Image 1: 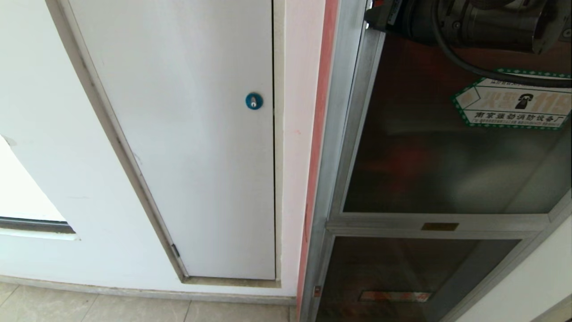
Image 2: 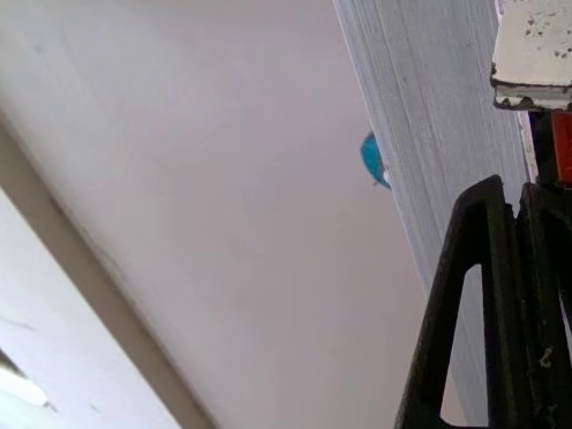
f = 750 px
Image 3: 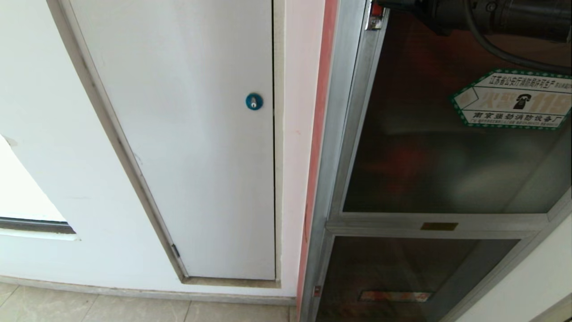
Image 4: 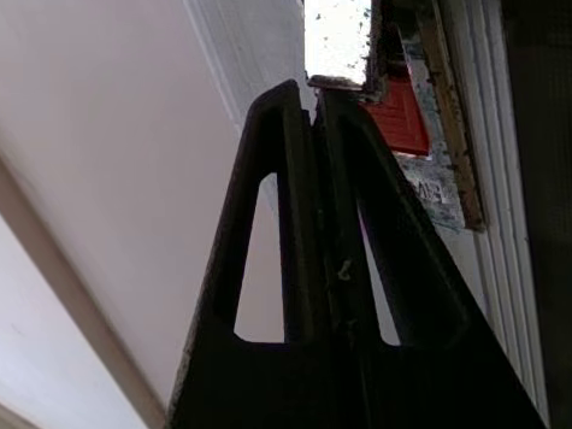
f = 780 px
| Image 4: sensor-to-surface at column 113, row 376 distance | 1.196 m. |
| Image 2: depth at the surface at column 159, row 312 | 0.957 m. |
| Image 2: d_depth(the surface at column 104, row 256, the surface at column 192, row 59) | 0.373 m. |
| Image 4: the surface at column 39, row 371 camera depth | 1.451 m. |
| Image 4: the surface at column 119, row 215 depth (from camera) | 0.833 m. |
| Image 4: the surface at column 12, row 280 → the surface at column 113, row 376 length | 0.210 m. |
